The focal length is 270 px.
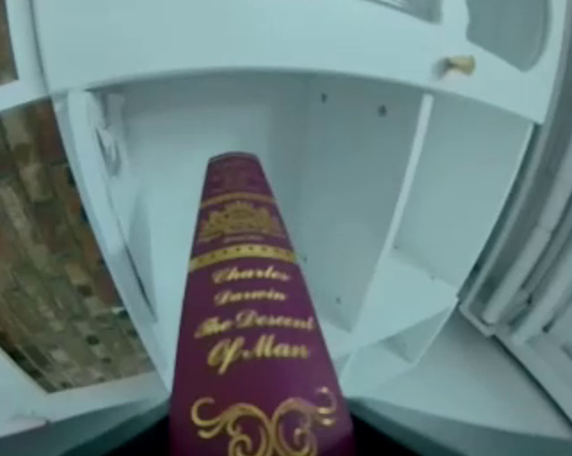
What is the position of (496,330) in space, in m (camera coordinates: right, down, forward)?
(1.088, 0.478, 1.135)

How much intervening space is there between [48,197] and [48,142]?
0.103 metres

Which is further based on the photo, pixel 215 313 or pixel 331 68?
pixel 331 68

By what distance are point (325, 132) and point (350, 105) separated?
0.073 meters

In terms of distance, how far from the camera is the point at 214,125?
1.362 ft

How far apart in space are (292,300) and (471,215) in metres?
0.580

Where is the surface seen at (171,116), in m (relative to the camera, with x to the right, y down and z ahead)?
(-0.169, -0.175, 0.379)

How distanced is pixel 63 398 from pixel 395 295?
91.8 centimetres

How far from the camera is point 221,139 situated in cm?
43.3

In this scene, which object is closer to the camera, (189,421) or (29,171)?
(189,421)

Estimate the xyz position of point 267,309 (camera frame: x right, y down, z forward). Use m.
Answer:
(-0.007, 0.031, 0.097)

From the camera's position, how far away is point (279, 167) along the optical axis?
0.505m

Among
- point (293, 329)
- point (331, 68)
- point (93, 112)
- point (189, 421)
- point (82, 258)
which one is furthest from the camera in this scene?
point (82, 258)

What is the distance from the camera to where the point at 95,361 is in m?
0.599

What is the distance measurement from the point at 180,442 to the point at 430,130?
27.29 inches

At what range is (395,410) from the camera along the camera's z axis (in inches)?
3.01

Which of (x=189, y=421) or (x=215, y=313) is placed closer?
(x=189, y=421)

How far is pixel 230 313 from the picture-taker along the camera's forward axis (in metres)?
0.095

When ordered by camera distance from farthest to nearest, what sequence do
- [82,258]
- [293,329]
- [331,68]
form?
[82,258] → [331,68] → [293,329]

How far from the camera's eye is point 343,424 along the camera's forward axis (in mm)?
74

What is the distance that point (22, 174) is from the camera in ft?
1.130

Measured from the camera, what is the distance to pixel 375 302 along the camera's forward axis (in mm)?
534

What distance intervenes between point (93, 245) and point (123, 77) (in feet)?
1.519
